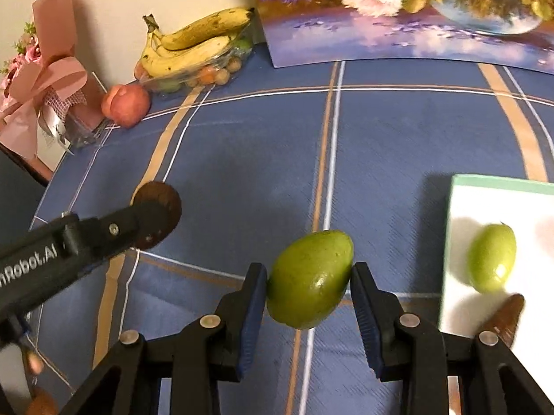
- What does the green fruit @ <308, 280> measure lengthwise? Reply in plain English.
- I'd say 0.048 m.
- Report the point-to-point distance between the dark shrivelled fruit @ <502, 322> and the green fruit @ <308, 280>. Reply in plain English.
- Close to 0.135 m.
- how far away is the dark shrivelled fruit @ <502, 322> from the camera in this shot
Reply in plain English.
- 0.127 m, roughly.
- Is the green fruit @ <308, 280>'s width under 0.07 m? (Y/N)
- Y
